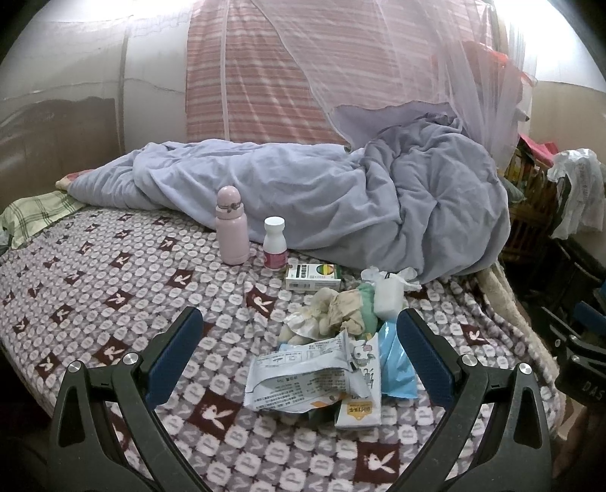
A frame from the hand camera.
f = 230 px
If you measured from the camera, would the pink flask or the crumpled white wrapper be closer?
Answer: crumpled white wrapper
what is distance between the white pill bottle at pixel (275, 244) and the bunched lavender quilt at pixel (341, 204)
Give it in centimetres. Just the number.
Answer: 15.0
How much jaw opening does the pink flask require in centimetres? Just the number.
Answer: 6.5
